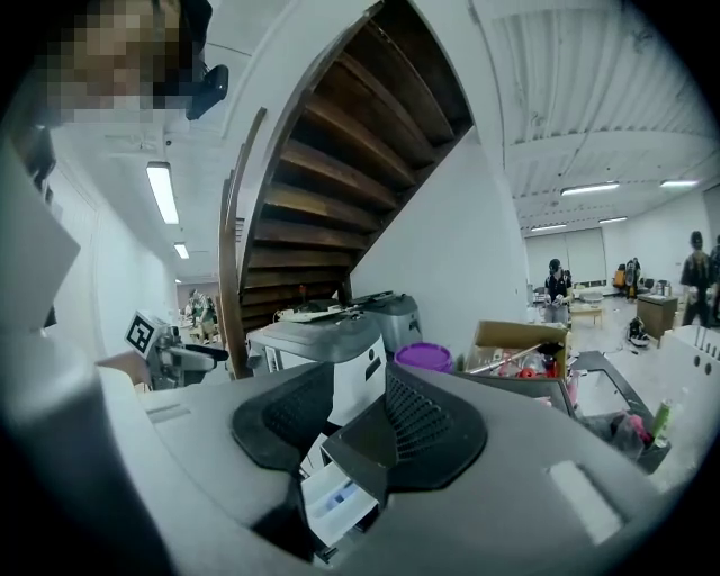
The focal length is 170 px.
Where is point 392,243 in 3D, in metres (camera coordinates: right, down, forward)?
(0.313, -0.386, 1.684)

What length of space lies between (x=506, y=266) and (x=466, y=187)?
0.725 metres

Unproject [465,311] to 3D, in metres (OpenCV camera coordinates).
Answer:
(0.896, 0.255, 1.320)

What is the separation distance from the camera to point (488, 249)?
3.800 feet

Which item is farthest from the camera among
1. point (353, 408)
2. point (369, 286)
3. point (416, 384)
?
point (369, 286)

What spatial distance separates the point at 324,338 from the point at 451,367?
45.0cm

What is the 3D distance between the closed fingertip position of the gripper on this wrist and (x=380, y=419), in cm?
46.4

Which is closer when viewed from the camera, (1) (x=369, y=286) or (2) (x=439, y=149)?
(2) (x=439, y=149)

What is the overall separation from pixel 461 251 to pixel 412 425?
1.497m

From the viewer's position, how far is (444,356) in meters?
0.447

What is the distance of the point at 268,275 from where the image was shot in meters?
1.465

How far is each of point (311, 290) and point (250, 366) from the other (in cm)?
127.5

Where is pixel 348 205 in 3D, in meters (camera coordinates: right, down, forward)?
(-0.109, -0.638, 1.347)

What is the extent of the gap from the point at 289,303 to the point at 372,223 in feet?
4.245

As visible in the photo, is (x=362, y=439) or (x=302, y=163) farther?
(x=302, y=163)

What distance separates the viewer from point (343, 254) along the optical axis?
188.5cm

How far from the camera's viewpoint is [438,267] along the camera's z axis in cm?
142.5

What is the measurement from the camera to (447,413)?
0.056 metres

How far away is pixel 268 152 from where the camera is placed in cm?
69.7

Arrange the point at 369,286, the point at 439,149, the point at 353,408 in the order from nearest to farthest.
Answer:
the point at 353,408
the point at 439,149
the point at 369,286

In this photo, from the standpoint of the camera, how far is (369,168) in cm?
112.4

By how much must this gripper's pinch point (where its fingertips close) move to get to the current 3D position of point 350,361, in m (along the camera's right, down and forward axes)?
(-0.034, 0.253, 0.504)

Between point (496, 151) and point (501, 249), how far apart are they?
861mm

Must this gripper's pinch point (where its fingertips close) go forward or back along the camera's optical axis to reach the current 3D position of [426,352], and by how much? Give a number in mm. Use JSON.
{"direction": "forward", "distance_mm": 378}

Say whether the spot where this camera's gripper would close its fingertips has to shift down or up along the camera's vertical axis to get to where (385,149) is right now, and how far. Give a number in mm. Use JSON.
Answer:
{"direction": "up", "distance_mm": 995}

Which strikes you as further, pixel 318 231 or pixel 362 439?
pixel 318 231

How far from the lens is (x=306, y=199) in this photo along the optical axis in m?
1.052
